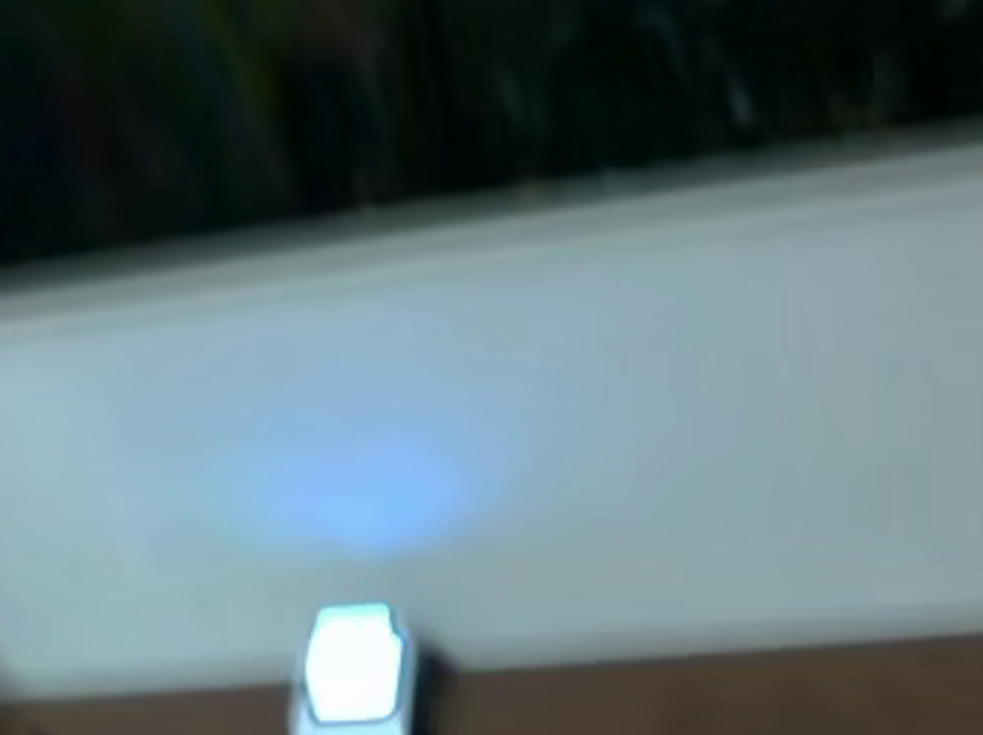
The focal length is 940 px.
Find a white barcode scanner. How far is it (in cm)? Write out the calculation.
Location: (361, 664)
Edges: (292, 704), (413, 704)
Size in pixels = 413 - 292 = 121 px
Actual size ≈ 9.6 cm
Depth = focal length * actual size / size in pixels = 940 * 9.6 / 121 = 74.6 cm
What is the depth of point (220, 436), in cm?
75.7
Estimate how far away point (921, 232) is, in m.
0.63
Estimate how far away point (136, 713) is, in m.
0.85
